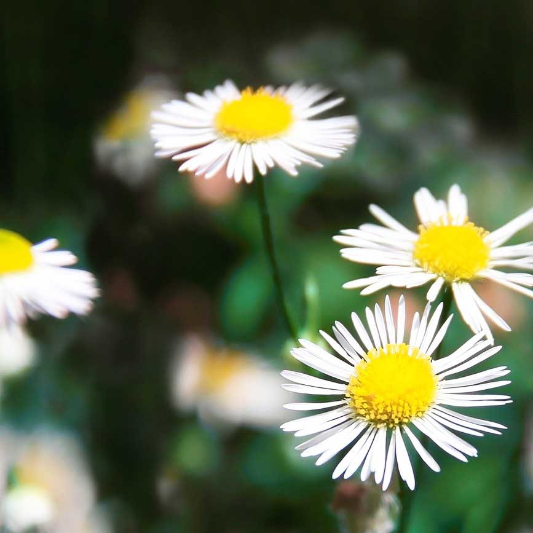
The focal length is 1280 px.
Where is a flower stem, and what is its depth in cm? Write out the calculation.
Pixel: (272, 255)
Edges: (256, 176), (296, 342)
Size in the image = sqrt((296 - 256)^2 + (342 - 176)^2) = 171 px
Actual size: about 1.5 cm
Depth = focal length * actual size / size in the image = 1280 * 1.5 / 171 = 11.2 cm
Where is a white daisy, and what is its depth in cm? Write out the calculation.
Pixel: (392, 394)
Edges: (281, 425), (506, 372)
Size in the image = sqrt((506 - 281)^2 + (425 - 372)^2) = 231 px
Actual size: about 1.8 cm
Depth = focal length * actual size / size in the image = 1280 * 1.8 / 231 = 10.0 cm
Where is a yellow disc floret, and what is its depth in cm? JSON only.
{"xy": [392, 385], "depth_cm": 10.2}
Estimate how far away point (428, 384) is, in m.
0.103
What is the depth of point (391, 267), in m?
0.110
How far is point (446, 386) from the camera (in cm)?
10.4
